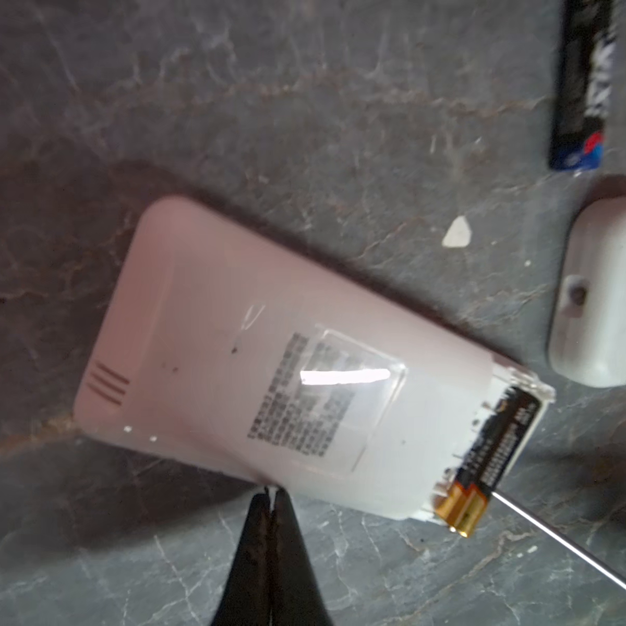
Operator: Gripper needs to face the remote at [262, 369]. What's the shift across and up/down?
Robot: 0.0 in to the left; 1.7 in up
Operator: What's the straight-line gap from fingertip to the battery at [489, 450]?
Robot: 2.6 in
